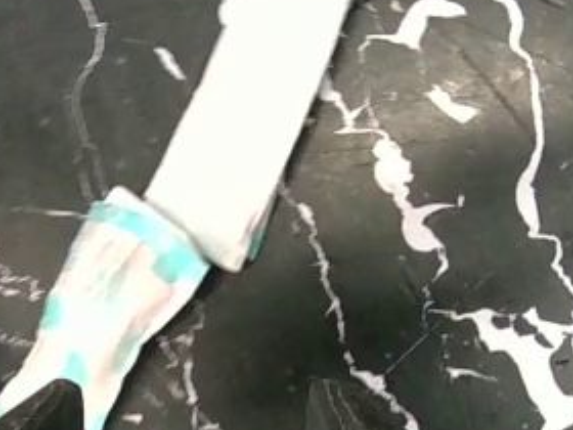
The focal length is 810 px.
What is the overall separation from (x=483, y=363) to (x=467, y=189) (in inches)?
1.63

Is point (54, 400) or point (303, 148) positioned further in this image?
point (303, 148)

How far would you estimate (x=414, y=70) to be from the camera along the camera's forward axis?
19.2cm

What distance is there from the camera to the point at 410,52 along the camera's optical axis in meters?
0.192

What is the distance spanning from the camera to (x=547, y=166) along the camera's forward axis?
18.7 cm

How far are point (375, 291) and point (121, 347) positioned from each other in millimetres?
65

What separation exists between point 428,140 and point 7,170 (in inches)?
4.36

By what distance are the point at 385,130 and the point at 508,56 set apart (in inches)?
1.23

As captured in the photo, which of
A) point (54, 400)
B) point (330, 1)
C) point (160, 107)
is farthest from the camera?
point (160, 107)

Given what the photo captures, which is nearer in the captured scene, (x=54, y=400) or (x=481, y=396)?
(x=54, y=400)

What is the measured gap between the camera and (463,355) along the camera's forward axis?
7.61 inches

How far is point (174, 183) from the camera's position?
199 mm

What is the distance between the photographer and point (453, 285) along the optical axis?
0.193 metres

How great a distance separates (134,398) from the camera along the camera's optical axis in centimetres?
21.2

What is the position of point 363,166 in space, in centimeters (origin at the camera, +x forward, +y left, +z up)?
(19.6, -1.8, 1.1)

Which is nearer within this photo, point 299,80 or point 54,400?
point 54,400

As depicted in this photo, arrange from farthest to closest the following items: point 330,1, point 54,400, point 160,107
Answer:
point 160,107, point 330,1, point 54,400

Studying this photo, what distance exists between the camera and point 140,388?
0.693ft

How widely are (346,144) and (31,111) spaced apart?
0.275 feet

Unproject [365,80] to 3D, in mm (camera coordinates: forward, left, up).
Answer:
(194, -18, 31)

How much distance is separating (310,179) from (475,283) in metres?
0.047

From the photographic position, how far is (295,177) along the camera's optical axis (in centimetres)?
20.0

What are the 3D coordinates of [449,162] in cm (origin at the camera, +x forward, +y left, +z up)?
(19.2, -3.7, 1.2)
